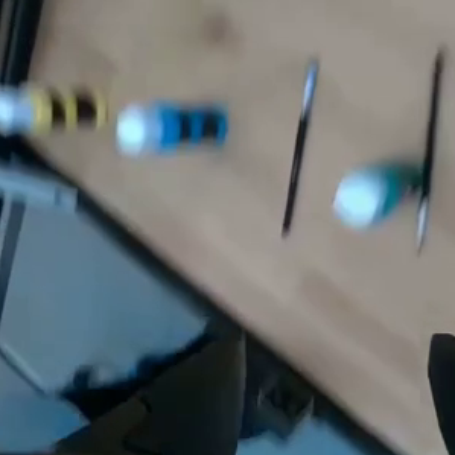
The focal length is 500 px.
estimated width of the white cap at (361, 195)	3 cm
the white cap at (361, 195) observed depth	29 cm
